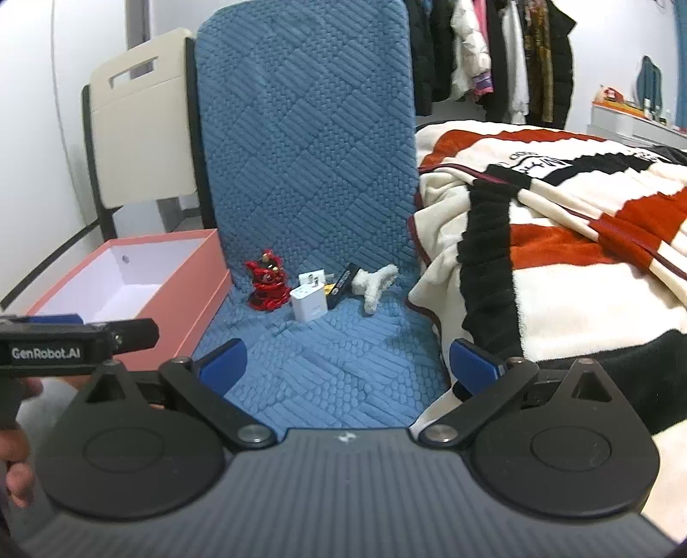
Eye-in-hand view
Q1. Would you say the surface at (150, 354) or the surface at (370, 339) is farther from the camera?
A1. The surface at (370, 339)

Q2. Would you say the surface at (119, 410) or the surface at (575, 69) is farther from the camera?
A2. The surface at (575, 69)

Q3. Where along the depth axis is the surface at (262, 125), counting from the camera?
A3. 0.486 m

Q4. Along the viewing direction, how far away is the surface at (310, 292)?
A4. 0.489 m

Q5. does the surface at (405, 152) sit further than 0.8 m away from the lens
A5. No

